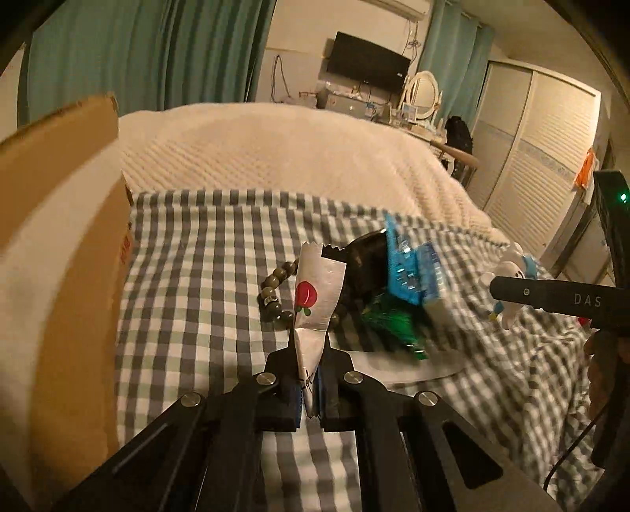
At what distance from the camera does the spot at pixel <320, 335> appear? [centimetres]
The camera is 10.4 cm from the spot at pixel <320, 335>.

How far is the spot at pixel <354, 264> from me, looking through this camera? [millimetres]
The camera is 191 mm from the spot at pixel <354, 264>.

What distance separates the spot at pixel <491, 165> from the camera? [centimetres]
Depth: 172.6 cm.

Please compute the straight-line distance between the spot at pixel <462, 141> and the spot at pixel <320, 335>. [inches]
I get 93.7 in.

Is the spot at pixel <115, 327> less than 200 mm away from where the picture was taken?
yep

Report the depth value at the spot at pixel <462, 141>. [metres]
That's 1.638 m.

